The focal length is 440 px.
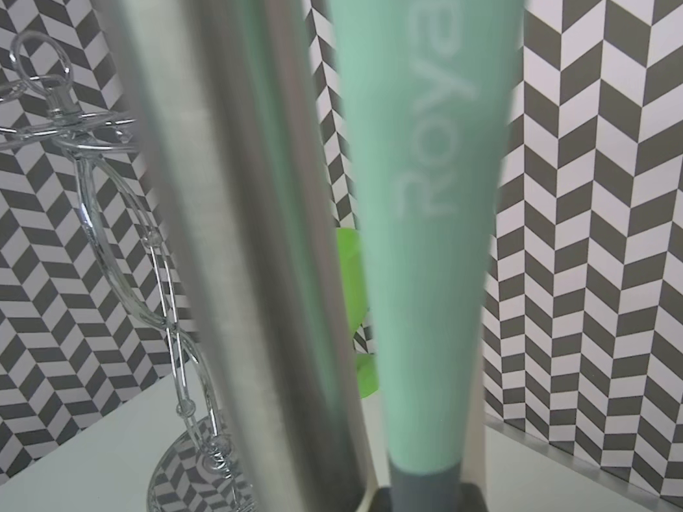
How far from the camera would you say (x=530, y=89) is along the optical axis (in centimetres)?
28.2

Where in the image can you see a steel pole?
[216, 187]

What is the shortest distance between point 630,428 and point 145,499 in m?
0.45

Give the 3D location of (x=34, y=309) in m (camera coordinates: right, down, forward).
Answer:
(-0.345, 0.057, 0.541)

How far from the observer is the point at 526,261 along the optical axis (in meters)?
0.34

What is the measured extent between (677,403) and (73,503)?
0.56 m

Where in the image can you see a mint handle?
(426,120)

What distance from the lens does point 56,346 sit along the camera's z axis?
0.56 metres

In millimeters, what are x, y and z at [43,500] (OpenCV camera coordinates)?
(-300, 232, 484)

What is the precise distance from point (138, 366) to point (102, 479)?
16.7 cm

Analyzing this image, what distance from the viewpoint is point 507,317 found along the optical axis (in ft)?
1.24

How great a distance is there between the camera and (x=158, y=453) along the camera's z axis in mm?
502

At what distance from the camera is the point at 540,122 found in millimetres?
285

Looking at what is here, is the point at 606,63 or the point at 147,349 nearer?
the point at 606,63

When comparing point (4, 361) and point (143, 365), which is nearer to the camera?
point (4, 361)

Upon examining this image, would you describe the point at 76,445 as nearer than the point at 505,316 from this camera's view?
No

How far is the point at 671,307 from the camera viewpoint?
272 millimetres

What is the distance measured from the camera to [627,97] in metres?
0.24

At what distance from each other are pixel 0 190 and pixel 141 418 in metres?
0.28
